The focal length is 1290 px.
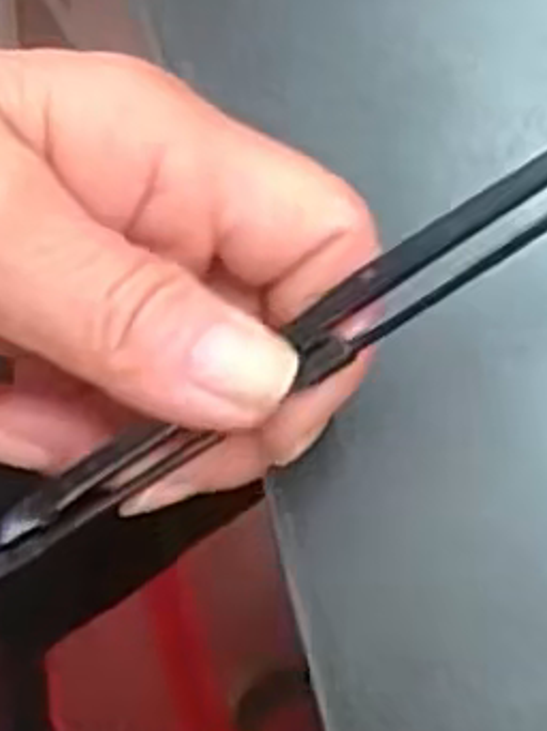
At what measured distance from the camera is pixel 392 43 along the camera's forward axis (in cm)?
37.5

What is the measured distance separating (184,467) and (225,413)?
0.019 m

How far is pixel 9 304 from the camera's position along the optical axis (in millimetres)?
208

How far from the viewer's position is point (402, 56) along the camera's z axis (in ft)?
1.231

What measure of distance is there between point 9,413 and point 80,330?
0.033 meters

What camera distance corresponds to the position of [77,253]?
0.207m

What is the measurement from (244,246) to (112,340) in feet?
0.096

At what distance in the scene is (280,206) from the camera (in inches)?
8.62

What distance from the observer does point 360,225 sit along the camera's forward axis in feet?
0.728

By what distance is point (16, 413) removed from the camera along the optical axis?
0.236 m

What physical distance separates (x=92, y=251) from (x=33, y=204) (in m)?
0.012

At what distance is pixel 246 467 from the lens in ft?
0.768

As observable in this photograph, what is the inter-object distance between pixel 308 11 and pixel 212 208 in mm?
179

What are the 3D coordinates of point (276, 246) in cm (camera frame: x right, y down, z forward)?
(0.1, -2.1, 22.2)

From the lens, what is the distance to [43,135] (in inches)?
8.29

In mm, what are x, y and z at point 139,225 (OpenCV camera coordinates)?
(-22, -24, 218)

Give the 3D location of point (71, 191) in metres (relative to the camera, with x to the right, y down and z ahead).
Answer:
(-0.033, -0.029, 0.214)
